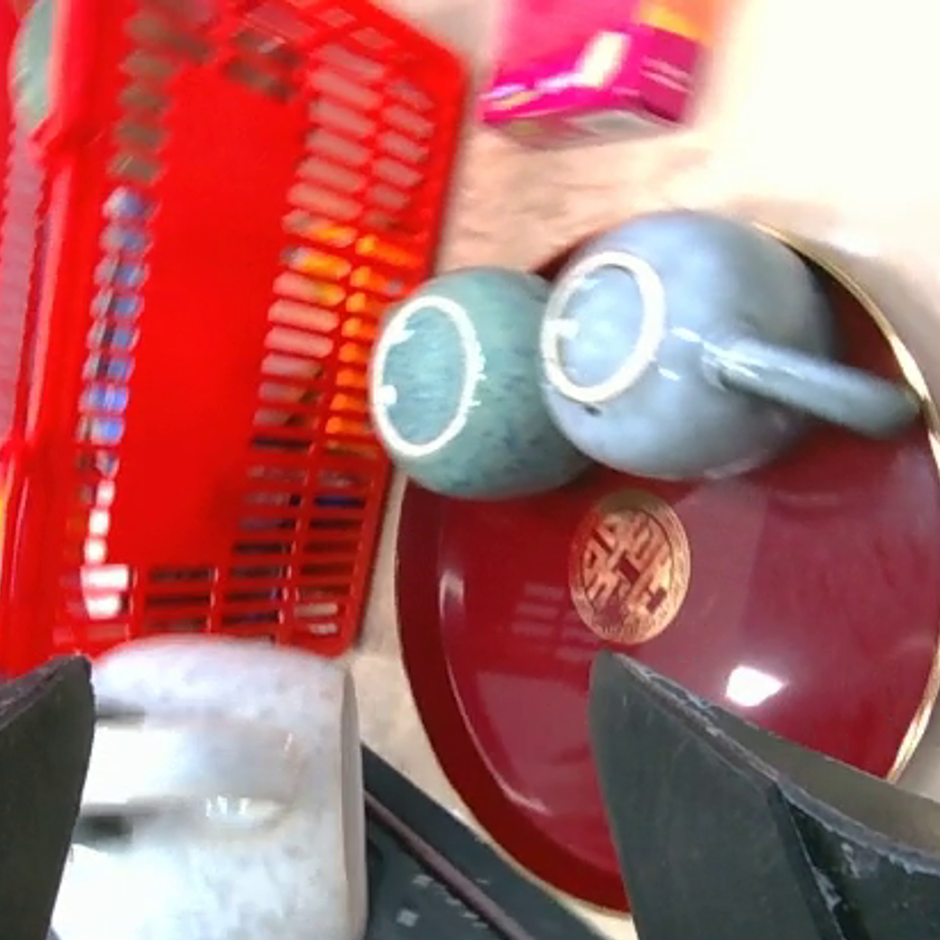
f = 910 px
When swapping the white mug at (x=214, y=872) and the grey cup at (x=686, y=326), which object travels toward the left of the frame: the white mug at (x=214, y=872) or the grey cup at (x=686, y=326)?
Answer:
the grey cup
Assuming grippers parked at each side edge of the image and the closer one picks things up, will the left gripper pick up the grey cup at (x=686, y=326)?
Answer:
no
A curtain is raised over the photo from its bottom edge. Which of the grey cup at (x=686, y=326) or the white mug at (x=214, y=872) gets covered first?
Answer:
the white mug
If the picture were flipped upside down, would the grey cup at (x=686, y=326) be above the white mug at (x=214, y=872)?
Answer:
no
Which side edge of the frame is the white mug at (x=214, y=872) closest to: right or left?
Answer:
left
